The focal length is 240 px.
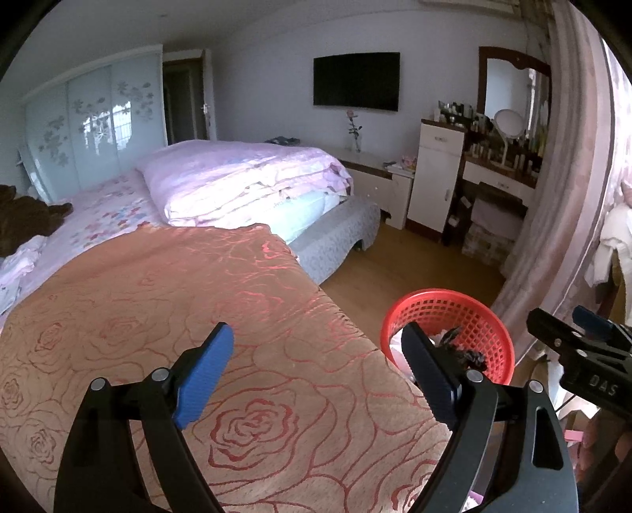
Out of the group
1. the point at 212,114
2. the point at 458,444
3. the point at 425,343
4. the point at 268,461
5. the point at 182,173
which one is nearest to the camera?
the point at 458,444

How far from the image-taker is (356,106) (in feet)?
5.82

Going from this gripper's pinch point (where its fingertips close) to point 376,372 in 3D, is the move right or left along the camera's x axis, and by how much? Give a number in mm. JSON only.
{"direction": "right", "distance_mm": 55}

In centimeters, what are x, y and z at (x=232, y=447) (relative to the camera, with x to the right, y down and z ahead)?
(-6.4, 14.0, 13.7)

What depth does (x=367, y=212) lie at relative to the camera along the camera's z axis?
1.23 metres

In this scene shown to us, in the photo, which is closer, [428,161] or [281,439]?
[281,439]

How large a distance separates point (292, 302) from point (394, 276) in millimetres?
1059

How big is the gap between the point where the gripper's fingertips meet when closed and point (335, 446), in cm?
10.5

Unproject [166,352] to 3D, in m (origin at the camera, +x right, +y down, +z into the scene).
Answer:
(-0.150, 0.090, 0.200)

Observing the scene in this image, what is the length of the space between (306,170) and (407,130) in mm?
1187

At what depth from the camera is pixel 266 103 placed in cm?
254.0

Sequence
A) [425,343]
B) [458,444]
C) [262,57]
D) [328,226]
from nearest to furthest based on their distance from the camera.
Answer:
[458,444], [425,343], [328,226], [262,57]

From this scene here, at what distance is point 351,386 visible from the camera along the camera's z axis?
18.9cm

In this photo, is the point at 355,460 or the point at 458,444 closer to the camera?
the point at 458,444

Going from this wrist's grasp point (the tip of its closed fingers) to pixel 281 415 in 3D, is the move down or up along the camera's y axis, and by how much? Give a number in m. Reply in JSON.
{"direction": "down", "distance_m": 0.086}

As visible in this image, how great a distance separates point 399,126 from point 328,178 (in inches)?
42.20

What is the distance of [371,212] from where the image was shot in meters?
1.25

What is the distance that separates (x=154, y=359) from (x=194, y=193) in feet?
2.07

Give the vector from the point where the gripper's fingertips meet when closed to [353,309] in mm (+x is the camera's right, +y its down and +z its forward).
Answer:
(166, 172, 929)

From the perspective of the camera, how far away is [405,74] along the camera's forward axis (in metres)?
1.36

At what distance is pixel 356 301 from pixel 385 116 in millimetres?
1543

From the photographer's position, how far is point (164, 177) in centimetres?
79.8

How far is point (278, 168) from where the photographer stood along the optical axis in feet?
2.90

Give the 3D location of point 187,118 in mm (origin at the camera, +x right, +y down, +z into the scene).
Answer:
(-2046, -2306, 2982)

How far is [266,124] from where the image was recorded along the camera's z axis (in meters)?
2.72

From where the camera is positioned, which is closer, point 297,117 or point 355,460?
point 355,460

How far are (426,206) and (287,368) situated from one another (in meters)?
1.53
